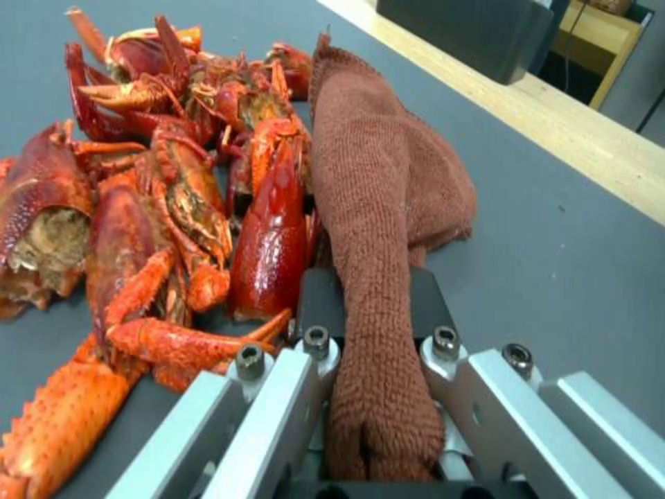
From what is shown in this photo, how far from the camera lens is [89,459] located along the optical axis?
0.328ft

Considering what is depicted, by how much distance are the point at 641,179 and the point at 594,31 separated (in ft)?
5.47

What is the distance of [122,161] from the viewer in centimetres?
14.4

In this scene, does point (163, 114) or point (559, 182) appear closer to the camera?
point (163, 114)

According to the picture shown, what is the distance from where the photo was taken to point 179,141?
14.8cm

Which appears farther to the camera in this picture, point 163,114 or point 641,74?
point 641,74

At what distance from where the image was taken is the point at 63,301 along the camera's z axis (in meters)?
0.12

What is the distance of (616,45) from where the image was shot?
1560 mm

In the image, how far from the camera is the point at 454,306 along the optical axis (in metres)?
0.16

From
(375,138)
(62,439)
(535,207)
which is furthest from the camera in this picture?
(535,207)

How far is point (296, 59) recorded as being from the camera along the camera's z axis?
0.24 metres

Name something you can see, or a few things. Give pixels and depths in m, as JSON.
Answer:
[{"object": "rust-red towel", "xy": [374, 208], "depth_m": 0.111}]

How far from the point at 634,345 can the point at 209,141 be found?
0.24 meters

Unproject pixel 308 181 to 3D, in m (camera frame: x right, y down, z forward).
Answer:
(-0.011, -0.023, 0.145)

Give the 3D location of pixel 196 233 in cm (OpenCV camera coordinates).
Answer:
(-5.3, -0.6, 13.0)

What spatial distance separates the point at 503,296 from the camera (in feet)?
0.57

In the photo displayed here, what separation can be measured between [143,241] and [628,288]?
271 millimetres

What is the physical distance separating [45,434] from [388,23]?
53.6cm
